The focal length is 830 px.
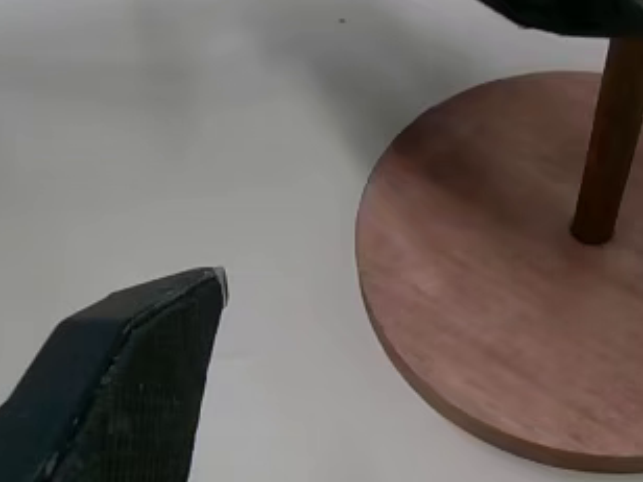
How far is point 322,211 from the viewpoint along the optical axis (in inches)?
9.98

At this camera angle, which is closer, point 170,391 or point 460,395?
point 170,391

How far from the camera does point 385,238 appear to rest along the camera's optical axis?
0.233 meters

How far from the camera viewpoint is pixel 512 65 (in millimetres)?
287

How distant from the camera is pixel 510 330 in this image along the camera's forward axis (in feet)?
0.693

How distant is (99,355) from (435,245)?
16.3cm

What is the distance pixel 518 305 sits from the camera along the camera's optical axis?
215 mm

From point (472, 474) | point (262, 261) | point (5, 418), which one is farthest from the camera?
point (262, 261)

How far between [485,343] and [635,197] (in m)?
0.068

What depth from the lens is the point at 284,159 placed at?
0.267 metres

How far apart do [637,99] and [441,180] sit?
7.1 centimetres

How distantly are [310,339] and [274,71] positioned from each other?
0.110 m

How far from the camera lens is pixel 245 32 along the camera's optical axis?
1.012 feet

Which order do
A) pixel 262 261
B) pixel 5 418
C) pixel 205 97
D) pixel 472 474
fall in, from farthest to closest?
pixel 205 97 → pixel 262 261 → pixel 472 474 → pixel 5 418

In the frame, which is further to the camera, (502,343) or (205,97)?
(205,97)

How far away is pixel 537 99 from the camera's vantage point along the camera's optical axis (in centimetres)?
26.1

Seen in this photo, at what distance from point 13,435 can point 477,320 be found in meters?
0.160

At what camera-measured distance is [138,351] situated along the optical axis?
3.11 inches

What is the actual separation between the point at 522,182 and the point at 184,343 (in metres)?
0.169

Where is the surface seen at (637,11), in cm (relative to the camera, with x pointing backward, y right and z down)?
(-15.1, 6.1, -4.4)

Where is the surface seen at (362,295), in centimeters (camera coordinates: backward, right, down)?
(-22.6, 1.2, 1.5)

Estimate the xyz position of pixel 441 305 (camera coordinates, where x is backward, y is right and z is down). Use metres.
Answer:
(-0.218, 0.032, 0.017)

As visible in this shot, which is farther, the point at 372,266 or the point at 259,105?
the point at 259,105
